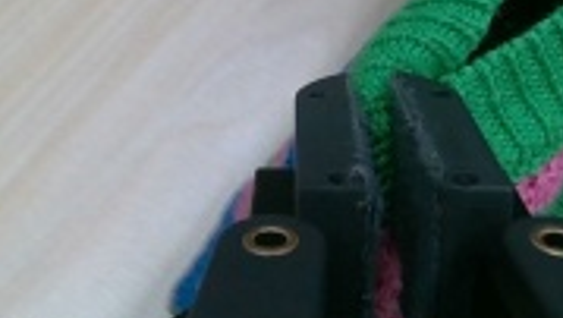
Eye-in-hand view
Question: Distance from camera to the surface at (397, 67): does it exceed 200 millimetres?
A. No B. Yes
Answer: A

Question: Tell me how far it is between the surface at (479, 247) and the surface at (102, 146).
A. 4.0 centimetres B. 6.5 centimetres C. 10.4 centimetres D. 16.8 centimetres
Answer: D

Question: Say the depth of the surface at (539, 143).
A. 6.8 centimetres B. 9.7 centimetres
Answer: B

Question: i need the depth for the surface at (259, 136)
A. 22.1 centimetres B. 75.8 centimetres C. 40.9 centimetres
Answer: A

